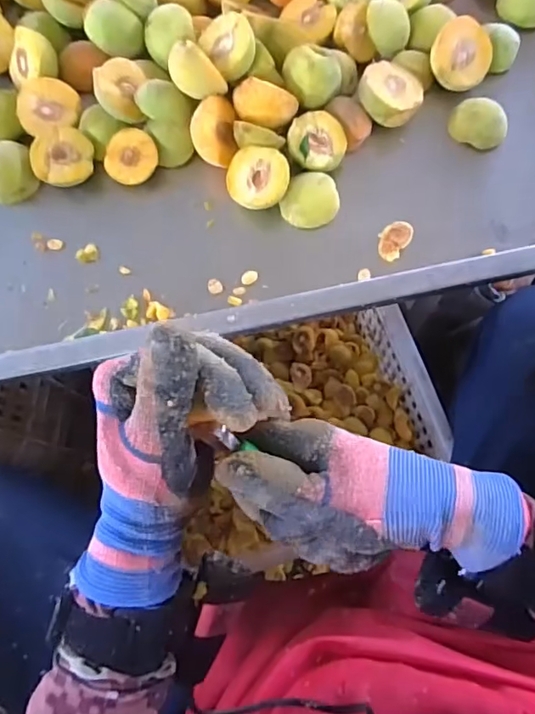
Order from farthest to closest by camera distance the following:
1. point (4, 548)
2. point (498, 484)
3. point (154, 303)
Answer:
point (154, 303), point (4, 548), point (498, 484)

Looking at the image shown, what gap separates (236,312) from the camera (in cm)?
44.3

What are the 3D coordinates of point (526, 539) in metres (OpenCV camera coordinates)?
(0.128, 0.090, 0.257)

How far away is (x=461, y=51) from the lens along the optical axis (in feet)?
1.73

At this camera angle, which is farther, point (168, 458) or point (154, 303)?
point (154, 303)

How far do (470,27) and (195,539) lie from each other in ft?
2.11

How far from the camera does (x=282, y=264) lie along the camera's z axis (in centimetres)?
51.2

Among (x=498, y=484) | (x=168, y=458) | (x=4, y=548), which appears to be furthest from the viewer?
(x=4, y=548)

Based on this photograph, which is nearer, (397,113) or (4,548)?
(4,548)

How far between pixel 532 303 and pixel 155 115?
0.38 meters

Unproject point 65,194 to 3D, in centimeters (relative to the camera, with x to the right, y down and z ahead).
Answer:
(-19.5, -15.8, 54.2)

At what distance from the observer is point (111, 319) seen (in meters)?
0.50

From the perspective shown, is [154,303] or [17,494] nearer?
[17,494]

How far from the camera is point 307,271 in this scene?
20.00 inches

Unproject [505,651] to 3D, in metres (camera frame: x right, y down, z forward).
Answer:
(0.176, 0.218, 0.386)

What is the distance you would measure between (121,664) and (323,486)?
0.13 metres

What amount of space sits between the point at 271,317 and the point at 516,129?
0.34 meters

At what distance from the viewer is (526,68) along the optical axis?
1.848 ft

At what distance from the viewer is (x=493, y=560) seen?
0.26m

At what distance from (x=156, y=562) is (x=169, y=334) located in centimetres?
12.7

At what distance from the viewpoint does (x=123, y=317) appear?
50.3 cm

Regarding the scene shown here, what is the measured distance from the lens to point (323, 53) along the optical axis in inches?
20.18
